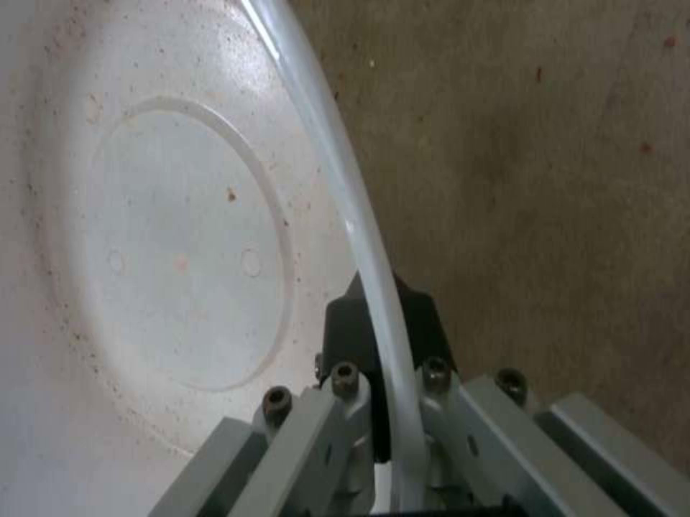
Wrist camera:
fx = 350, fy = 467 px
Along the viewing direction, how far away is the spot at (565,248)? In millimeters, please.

Maybe 633 millimeters.

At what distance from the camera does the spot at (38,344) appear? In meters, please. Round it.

The depth is 0.19 meters.

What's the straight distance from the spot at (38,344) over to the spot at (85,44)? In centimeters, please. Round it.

About 13 centimeters.

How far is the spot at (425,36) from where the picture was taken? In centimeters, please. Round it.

64 centimeters.

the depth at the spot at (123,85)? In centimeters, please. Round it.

Depth: 17 centimeters.

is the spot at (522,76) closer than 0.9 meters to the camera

yes

